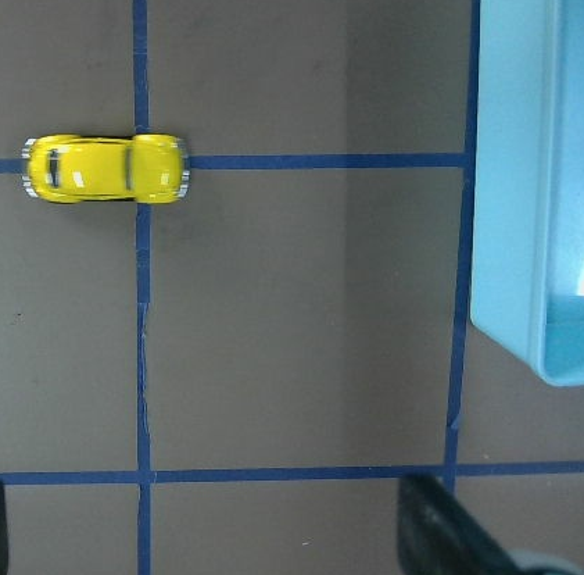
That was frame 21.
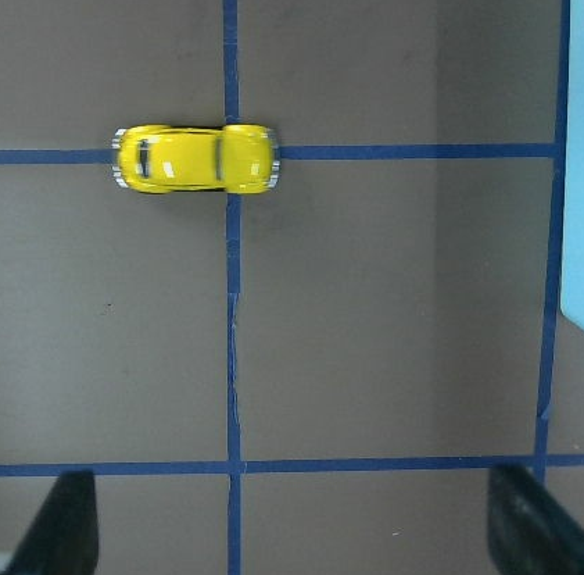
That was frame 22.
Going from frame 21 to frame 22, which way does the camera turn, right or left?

left

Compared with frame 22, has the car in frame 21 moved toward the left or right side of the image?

left

